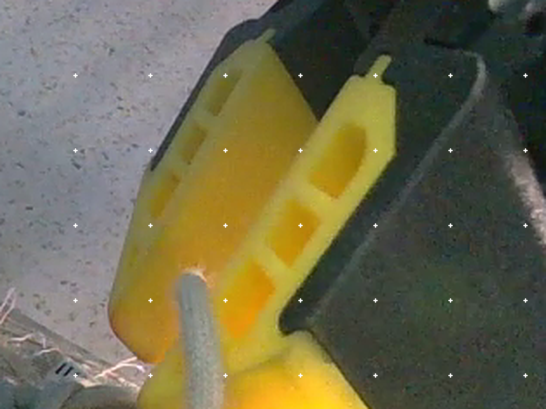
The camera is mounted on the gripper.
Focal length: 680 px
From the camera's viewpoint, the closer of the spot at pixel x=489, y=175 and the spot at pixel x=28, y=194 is the spot at pixel x=489, y=175.
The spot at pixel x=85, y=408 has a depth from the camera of 15.5 cm.
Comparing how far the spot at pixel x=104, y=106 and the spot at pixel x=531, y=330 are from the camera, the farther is the spot at pixel x=104, y=106.
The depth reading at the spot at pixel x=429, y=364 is 8.8 cm.
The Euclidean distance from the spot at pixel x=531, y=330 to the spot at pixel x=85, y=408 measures 10.5 cm.
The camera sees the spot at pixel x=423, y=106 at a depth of 8.3 cm.
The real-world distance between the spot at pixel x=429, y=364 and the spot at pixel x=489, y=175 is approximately 2.5 cm.
